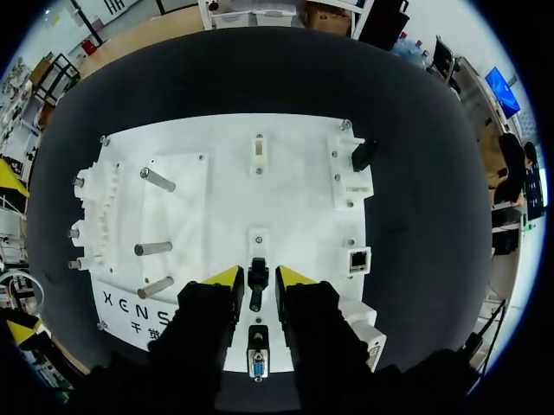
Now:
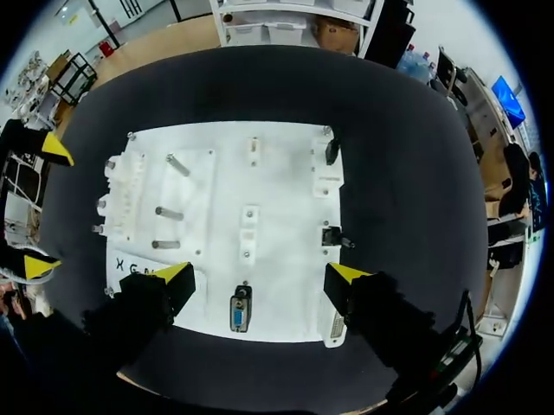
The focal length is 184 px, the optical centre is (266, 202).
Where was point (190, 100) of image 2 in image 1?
[171, 92]
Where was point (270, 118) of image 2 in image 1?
[274, 109]
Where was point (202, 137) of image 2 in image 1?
[188, 138]
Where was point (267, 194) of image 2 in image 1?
[278, 211]
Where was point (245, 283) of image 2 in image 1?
[258, 321]
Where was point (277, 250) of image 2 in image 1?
hidden
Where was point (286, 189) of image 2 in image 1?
[303, 203]
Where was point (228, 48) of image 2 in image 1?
[216, 32]
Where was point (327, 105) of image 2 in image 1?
[340, 94]
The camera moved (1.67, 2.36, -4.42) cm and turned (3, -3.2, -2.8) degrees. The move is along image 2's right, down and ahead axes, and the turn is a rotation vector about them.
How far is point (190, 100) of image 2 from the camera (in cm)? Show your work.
Same point in image 1: (171, 92)
Lens distortion: too large to triangulate
Depth by eye: about 23.2 cm
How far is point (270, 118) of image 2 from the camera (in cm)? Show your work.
Same point in image 1: (274, 109)
Lens distortion: too large to triangulate
Depth by eye: about 21.8 cm
